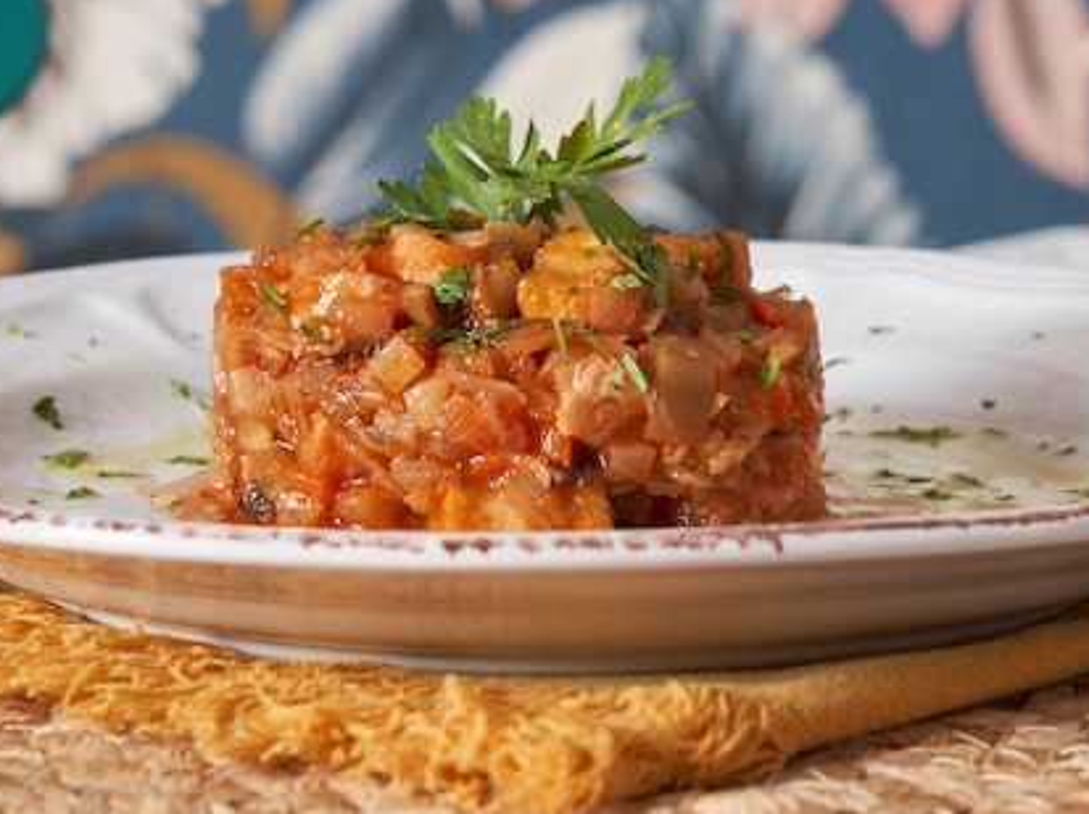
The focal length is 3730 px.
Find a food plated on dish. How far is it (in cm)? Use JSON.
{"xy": [512, 356], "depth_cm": 52.7}
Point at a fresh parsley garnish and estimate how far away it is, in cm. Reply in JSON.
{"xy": [539, 175], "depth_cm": 55.3}
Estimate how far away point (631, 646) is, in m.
0.482
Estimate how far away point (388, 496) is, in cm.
53.5
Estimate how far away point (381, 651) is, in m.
0.492
